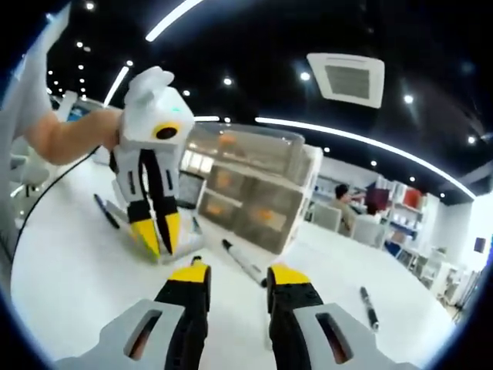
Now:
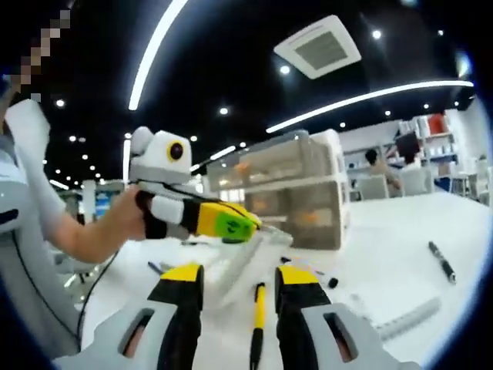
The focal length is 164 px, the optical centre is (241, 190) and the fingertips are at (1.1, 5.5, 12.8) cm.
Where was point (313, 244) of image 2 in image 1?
[257, 240]
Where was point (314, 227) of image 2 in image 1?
[264, 225]
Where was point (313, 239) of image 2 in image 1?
[259, 235]
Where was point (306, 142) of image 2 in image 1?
[298, 148]
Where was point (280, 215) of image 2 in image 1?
[238, 200]
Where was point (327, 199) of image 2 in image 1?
[287, 206]
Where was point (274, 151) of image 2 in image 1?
[264, 141]
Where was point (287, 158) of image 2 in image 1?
[273, 153]
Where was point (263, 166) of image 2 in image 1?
[246, 148]
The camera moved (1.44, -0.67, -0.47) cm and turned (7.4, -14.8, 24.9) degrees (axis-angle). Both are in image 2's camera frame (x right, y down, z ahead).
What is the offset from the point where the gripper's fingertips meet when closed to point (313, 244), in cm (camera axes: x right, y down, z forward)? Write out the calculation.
In image 1: (257, 240)
Lens distortion: too large to triangulate
Estimated depth ≈ 29.5 cm
Right of the camera ≈ 14.4 cm
Down from the camera ≈ 10.9 cm
From the fingertips = (right, down, depth) − fingertips = (14.4, 10.9, 29.5) − (1.1, 5.5, 12.8) = (13.3, 5.4, 16.7) cm
Would the fingertips close on that exact spot? no
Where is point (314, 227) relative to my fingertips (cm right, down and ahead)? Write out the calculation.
In image 1: (264, 225)
Lens distortion: too large to triangulate
Estimated depth ≈ 29.2 cm
Right of the camera ≈ 14.3 cm
Down from the camera ≈ 7.1 cm
From the fingertips = (right, down, depth) − fingertips = (14.3, 7.1, 29.2) − (1.1, 5.5, 12.8) = (13.2, 1.6, 16.4) cm
Would the fingertips close on that exact spot? no
